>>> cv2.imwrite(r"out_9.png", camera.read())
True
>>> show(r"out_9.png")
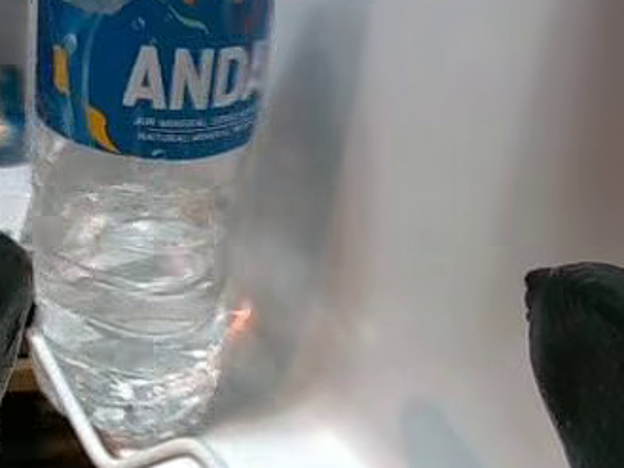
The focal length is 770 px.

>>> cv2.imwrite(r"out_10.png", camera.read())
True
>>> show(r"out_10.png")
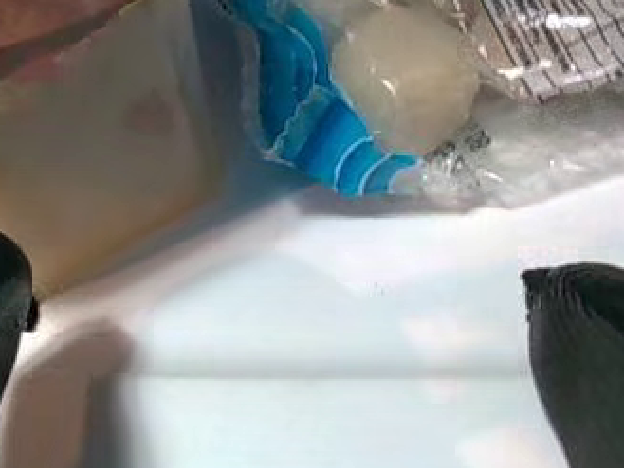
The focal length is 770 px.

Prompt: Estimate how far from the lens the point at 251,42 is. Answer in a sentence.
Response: The distance from the camera to the point at 251,42 is 139 millimeters.

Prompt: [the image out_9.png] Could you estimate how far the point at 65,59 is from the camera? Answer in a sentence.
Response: Relative to the camera, the point at 65,59 sits at a depth of 186 millimeters.

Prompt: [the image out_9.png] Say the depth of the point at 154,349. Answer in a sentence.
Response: Relative to the camera, the point at 154,349 sits at a depth of 233 millimeters.

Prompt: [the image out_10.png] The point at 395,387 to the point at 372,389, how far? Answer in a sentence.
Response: The estimated distance from the point at 372,389 to the point at 395,387 is 4 millimeters.

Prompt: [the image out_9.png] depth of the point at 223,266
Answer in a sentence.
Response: The camera sees the point at 223,266 at a depth of 247 millimeters.

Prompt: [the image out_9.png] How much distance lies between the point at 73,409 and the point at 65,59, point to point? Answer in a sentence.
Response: The distance from the point at 73,409 to the point at 65,59 is 110 millimeters.

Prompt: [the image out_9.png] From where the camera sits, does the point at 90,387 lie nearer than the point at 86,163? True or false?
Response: False.

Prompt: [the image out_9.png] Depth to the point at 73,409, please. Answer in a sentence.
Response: Looking through the camera, the point at 73,409 is about 234 millimeters away.

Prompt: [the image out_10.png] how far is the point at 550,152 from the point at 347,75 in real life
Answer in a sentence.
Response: The vector from the point at 347,75 to the point at 550,152 has a length of 41 millimeters.

